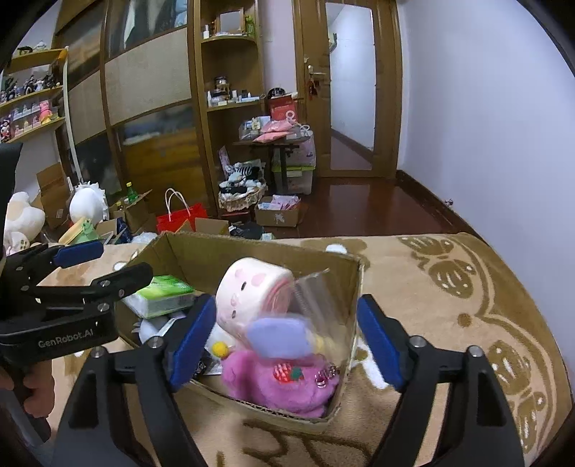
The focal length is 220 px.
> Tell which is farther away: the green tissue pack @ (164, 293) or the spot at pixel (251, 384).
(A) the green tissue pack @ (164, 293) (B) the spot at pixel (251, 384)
(A)
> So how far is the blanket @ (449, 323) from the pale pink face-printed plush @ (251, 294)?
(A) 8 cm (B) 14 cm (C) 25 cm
(C)
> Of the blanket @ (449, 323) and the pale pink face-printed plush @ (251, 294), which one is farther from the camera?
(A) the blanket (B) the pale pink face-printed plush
(A)
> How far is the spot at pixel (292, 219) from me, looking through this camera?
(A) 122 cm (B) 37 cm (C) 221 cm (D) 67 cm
(A)
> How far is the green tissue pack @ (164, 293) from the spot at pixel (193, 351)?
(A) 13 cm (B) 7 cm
(A)
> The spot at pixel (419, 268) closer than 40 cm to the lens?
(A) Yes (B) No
(A)
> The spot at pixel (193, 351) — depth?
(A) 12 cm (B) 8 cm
(B)
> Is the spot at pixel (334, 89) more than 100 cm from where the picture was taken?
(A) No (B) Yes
(B)
